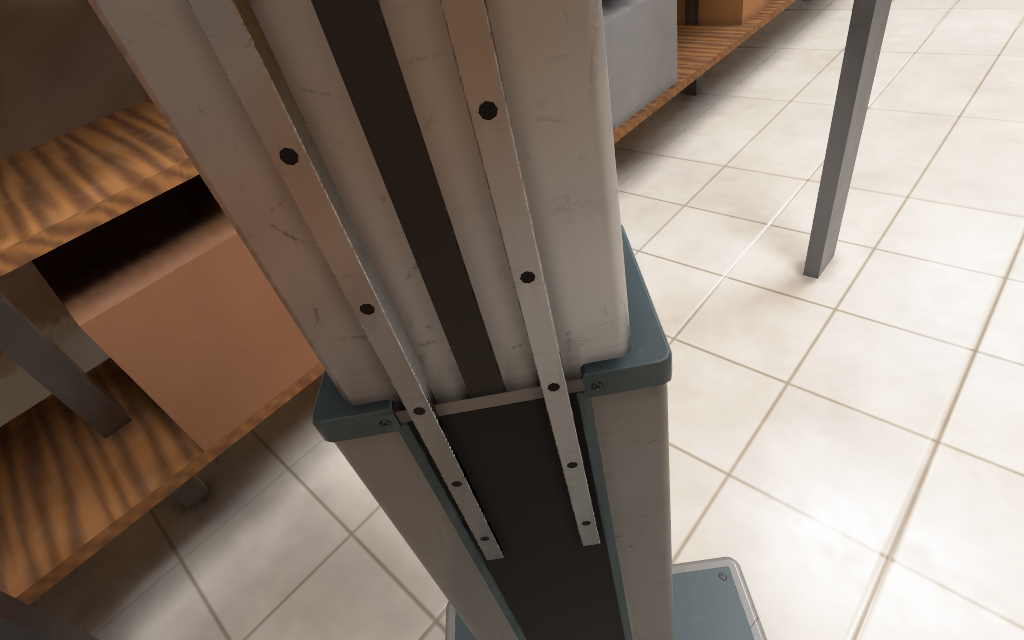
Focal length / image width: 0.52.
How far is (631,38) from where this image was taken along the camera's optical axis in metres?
1.70

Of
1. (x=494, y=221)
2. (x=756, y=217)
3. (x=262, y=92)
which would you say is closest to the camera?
(x=262, y=92)

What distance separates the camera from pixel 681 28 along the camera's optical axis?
2.40 m

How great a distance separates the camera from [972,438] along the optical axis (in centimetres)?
111.1

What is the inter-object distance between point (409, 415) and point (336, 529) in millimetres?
1170

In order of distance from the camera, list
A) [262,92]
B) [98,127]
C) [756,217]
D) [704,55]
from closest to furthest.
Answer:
[262,92] → [98,127] → [756,217] → [704,55]

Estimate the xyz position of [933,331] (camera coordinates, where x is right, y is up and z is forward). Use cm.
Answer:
(102.5, -2.8, 132.3)

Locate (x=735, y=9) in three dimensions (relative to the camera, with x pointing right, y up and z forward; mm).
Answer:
(926, 1287, 2254)

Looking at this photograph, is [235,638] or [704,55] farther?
[704,55]

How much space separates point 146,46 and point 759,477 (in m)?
1.24

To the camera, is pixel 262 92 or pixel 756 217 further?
pixel 756 217

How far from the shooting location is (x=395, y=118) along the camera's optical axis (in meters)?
0.16

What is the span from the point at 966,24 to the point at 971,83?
0.69 meters

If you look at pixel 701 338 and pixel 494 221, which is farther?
pixel 701 338

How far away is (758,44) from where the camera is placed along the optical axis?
2.91 meters

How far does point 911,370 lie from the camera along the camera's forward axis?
1.26 metres

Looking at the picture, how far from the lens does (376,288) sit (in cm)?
19.5

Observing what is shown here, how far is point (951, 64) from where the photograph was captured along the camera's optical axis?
7.548ft

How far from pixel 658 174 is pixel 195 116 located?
84.46 inches

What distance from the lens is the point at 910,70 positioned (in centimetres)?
233.7

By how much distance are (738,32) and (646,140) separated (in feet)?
1.77

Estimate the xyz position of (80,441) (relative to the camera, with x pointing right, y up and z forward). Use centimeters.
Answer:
(-95.0, -26.8, 119.8)

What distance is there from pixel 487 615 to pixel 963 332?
1435mm
